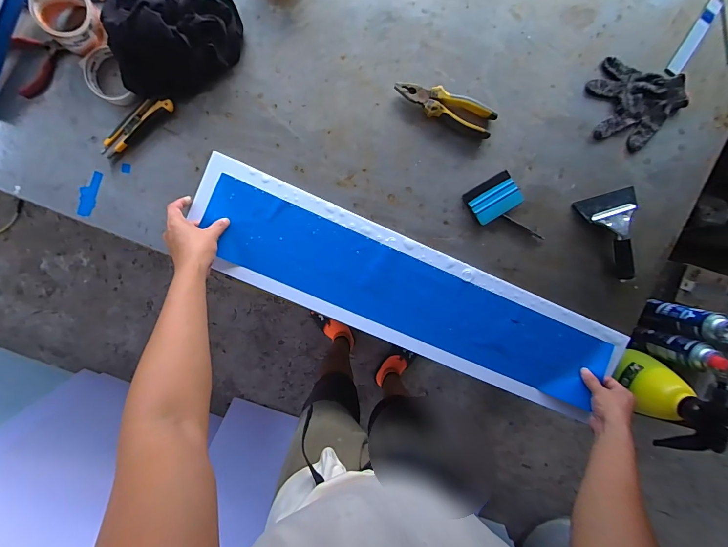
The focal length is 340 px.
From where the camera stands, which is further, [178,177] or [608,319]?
[608,319]

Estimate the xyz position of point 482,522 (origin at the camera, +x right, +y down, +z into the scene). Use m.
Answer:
(0.537, 1.128, 1.535)

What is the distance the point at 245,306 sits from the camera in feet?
4.584

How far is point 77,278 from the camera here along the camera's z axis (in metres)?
1.334

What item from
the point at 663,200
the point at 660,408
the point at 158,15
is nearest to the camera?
the point at 158,15

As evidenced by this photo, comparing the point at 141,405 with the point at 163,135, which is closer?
the point at 141,405

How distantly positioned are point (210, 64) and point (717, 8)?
943 millimetres

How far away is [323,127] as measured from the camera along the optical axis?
0.624m

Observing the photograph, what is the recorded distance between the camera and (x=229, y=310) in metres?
1.386

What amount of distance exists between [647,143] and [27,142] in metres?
1.156

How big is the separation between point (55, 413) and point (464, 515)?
165.8 centimetres

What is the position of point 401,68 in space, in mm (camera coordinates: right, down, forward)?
(68, -375, 621)

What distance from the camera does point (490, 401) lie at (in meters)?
1.510

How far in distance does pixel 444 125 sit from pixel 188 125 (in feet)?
1.532

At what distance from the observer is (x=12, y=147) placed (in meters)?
0.600

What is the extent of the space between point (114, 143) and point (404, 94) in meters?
0.521

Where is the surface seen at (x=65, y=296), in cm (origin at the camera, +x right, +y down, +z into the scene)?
(-118.2, 9.0, 134.3)

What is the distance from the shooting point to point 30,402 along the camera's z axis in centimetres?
121.6

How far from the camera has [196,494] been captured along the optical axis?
0.958 ft

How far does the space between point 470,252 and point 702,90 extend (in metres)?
0.551

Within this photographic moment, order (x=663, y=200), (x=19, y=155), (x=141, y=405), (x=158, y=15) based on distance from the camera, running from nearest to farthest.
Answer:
1. (x=141, y=405)
2. (x=158, y=15)
3. (x=19, y=155)
4. (x=663, y=200)

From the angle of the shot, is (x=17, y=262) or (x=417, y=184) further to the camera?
(x=17, y=262)

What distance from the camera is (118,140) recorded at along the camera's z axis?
1.951 ft
